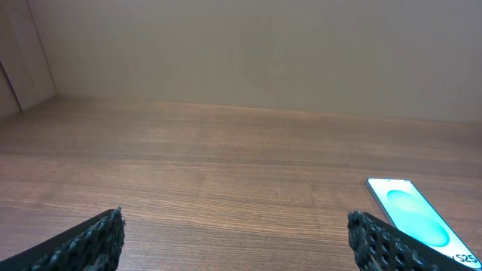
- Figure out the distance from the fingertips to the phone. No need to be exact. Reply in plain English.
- The fingertips are 33 centimeters from the phone.
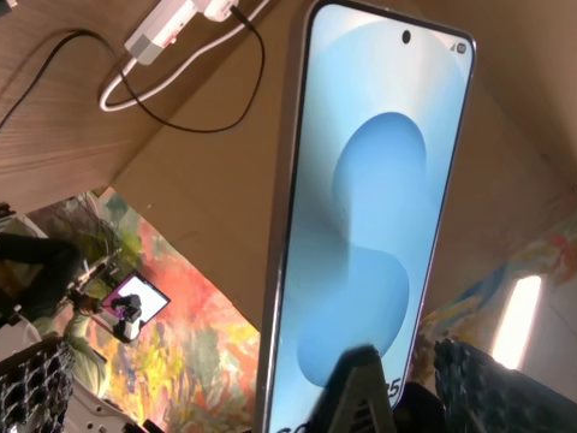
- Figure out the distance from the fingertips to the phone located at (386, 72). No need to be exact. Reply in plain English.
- The fingertips are 8 centimeters from the phone located at (386, 72).
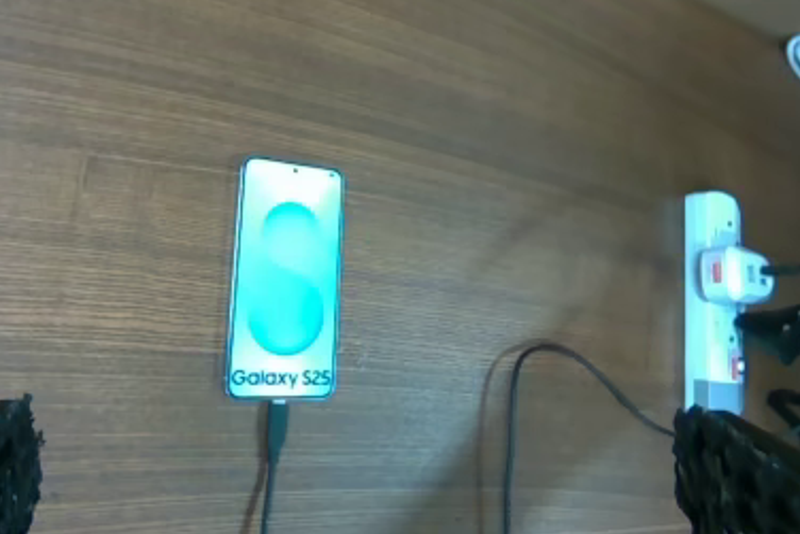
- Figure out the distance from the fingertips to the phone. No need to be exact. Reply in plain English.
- The fingertips are 34 centimeters from the phone.
